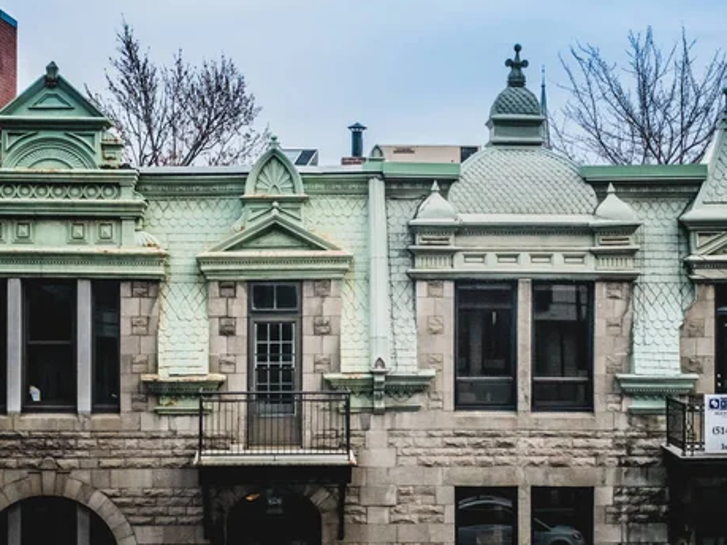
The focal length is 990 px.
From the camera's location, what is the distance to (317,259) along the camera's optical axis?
1512cm

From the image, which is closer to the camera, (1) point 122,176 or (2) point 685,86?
(1) point 122,176

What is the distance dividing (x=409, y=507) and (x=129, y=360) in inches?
191

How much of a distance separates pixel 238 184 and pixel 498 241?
13.6ft

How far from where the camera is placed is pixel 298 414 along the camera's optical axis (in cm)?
1510

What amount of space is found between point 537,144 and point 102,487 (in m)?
8.72

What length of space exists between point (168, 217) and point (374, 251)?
3268mm

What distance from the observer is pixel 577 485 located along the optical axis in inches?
598

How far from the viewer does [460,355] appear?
1540 centimetres

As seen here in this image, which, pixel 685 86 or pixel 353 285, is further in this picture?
pixel 685 86

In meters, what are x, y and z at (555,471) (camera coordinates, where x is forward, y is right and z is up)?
(15.18, 2.96, -3.06)

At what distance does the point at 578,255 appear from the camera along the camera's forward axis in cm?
1526

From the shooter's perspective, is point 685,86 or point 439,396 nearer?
point 439,396

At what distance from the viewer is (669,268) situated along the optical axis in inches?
607

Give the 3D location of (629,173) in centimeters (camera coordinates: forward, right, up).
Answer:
(1546, 420, 156)

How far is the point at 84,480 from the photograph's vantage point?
49.5ft

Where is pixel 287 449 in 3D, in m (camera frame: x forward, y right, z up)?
(14.92, -1.15, -2.66)

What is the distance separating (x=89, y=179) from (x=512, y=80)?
6928 millimetres

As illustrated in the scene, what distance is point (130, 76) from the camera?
35590 mm

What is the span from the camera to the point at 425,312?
15.2 m

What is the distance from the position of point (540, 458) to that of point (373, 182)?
16.4 feet
